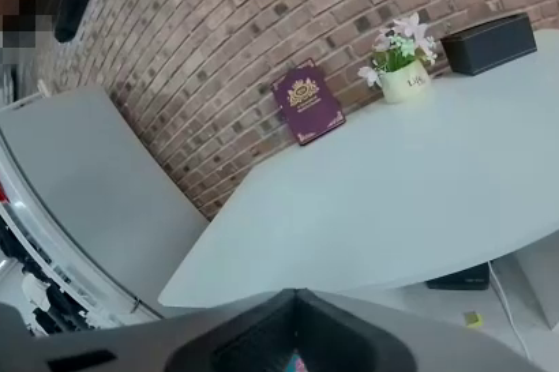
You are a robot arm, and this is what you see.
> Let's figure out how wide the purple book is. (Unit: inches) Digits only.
6.1
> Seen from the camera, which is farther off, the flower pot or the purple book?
purple book
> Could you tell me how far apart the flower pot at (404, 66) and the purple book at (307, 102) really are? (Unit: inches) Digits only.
10.9
